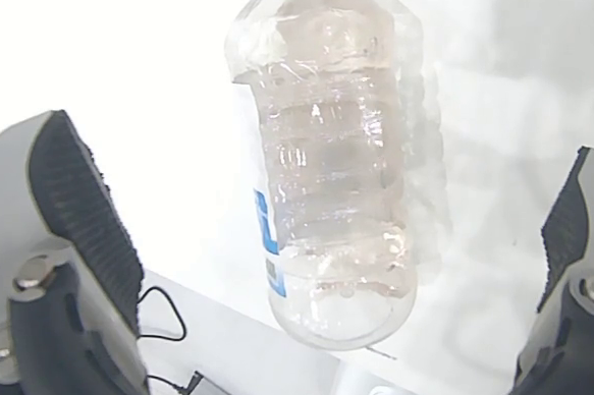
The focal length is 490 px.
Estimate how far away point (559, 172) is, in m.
0.210
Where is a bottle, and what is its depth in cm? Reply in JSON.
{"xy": [312, 47], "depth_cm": 17.0}
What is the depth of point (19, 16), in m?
0.286
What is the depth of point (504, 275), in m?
0.234
